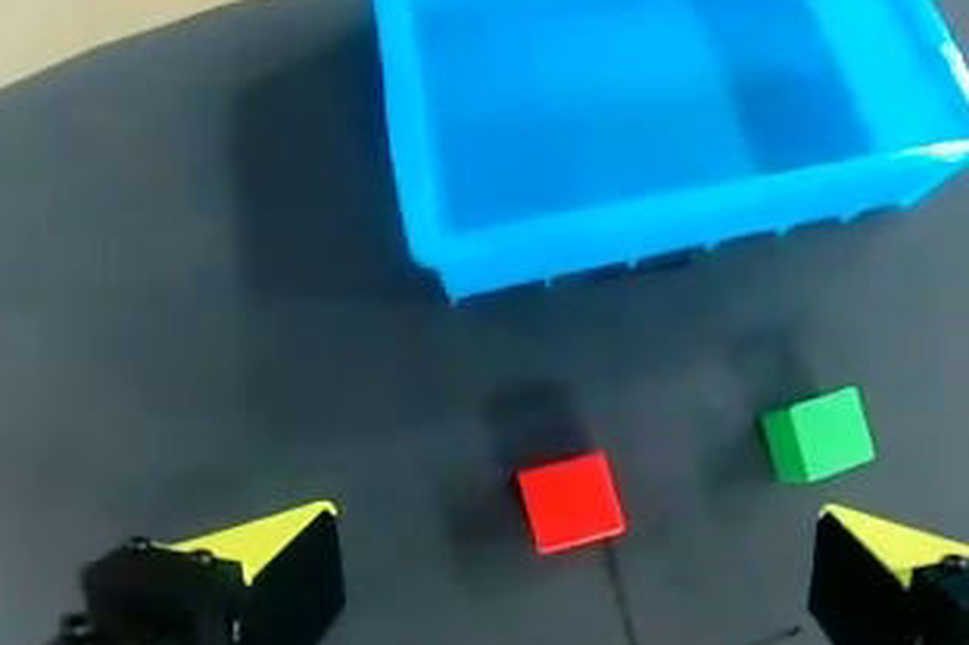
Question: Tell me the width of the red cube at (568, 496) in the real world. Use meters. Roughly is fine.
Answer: 0.03 m.

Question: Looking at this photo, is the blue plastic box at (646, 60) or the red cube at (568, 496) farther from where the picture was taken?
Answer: The blue plastic box.

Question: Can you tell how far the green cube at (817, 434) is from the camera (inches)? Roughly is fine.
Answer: 9 in.

